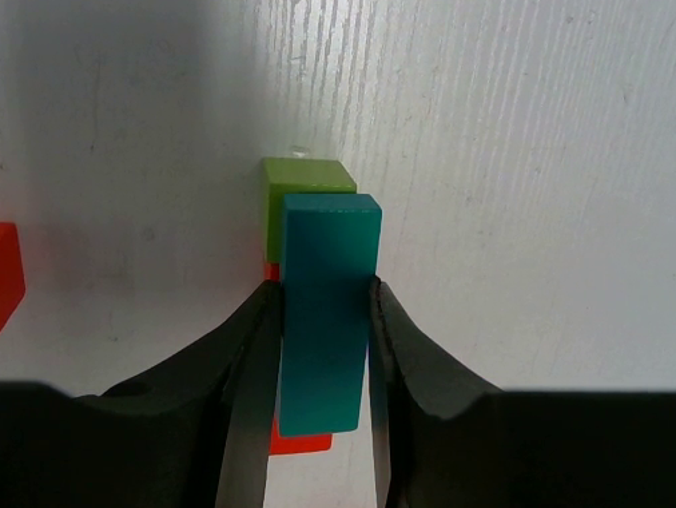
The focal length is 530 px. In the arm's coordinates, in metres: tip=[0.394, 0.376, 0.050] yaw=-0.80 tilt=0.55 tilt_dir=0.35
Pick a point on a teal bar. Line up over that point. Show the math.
Teal bar: at (325, 306)
Where the gripper would land: (327, 292)
Offset right in the image ≈ -0.002 m
Offset up in the image ≈ -0.001 m
Image right, in the arm's axes = (cos(yaw), sin(yaw)) = (cos(-0.80), sin(-0.80)) = (0.697, -0.717)
Image up, in the arm's axes = (-sin(yaw), cos(yaw)) = (0.717, 0.697)
Move = offset right * image right + offset up * image up = -0.002 * (0.697, -0.717) + (-0.001) * (0.717, 0.697) = (-0.002, 0.001) m
New position = tip + move = (0.394, 0.376) + (-0.002, 0.001) = (0.392, 0.377) m
Distance to move = sqrt((-0.002)^2 + 0.001^2) = 0.002 m
Already lined up (within 0.02 m)? 0.002 < 0.02, so yes
